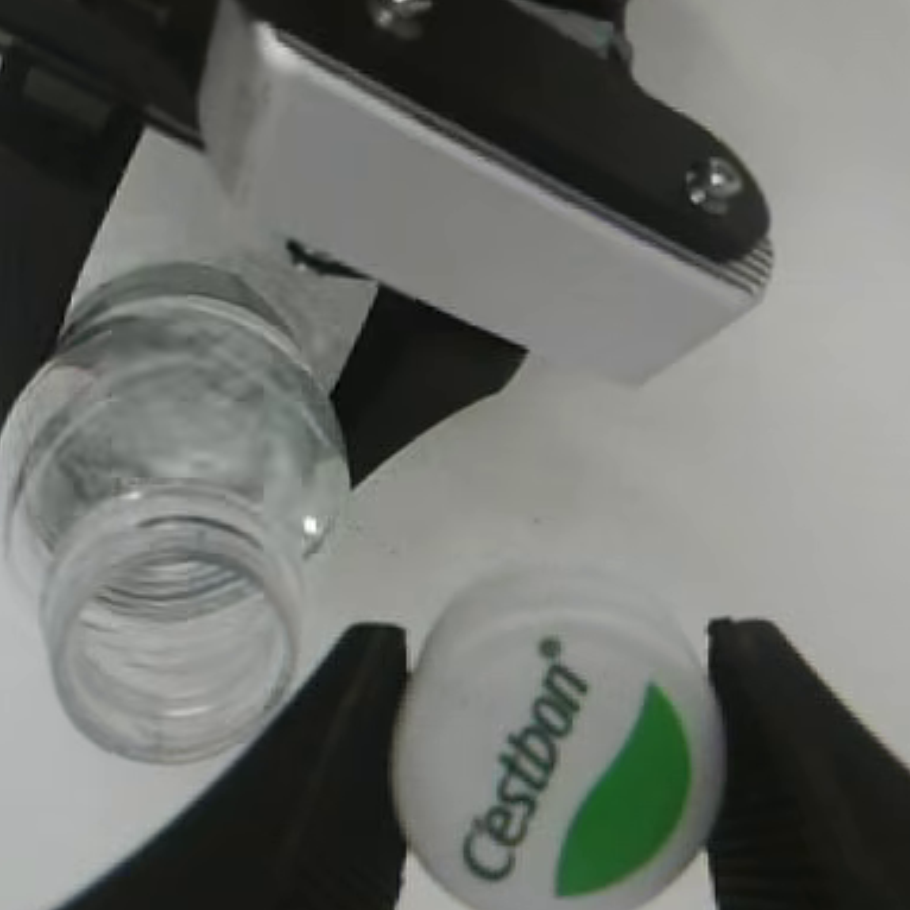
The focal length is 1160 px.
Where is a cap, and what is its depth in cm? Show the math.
Position in the image: (561, 766)
Opposite edges: (405, 702), (718, 801)
Apparent size = √((718 − 405)² + (801 − 702)²) = 328 px
True size ≈ 2.8 cm
Depth = focal length × true size ÷ apparent size = 1160 × 2.8 ÷ 328 = 9.9 cm
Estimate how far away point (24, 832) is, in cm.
30.1
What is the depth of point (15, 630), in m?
0.291
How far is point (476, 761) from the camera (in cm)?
9.9
